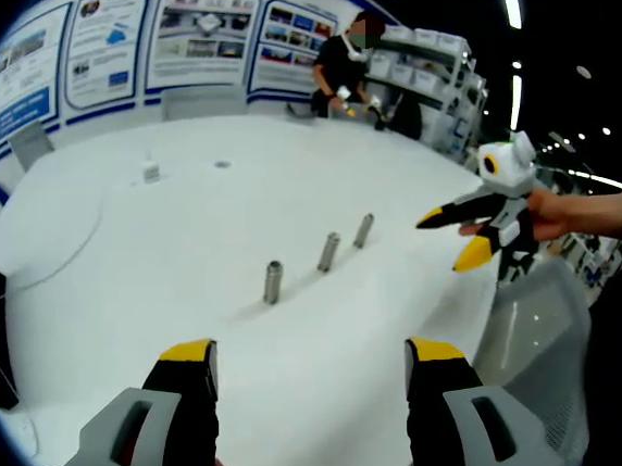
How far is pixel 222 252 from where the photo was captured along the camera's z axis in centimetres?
28.4

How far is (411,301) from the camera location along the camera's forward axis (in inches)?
11.25

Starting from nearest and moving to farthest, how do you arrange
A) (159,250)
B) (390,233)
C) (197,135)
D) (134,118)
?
(159,250)
(390,233)
(197,135)
(134,118)

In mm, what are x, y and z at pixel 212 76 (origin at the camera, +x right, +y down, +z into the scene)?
(-879, -1415, 1593)

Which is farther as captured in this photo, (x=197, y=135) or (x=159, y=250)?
(x=197, y=135)

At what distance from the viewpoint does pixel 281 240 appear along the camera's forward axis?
328mm

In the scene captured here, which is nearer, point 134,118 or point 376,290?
point 376,290

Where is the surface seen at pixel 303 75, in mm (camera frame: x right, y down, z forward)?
(-73, -1768, 2156)

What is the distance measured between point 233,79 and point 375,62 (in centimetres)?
167.7

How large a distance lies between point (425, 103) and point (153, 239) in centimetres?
285.8

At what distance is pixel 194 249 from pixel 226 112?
0.937 meters

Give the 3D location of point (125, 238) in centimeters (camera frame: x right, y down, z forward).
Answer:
(-26.6, 0.7, 25.4)

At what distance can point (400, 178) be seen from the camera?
0.685m

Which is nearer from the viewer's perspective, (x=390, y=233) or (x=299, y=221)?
(x=299, y=221)

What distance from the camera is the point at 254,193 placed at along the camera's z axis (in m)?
0.414

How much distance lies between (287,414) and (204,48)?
230.5 centimetres

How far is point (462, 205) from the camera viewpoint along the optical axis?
0.266 metres

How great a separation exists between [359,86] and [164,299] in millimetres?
1734

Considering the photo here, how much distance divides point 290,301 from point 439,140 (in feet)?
9.325

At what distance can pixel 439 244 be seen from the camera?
0.421 m

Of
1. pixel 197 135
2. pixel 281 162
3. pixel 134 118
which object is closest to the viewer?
pixel 281 162

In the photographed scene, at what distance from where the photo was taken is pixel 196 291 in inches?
9.01

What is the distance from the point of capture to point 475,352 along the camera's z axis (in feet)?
0.740
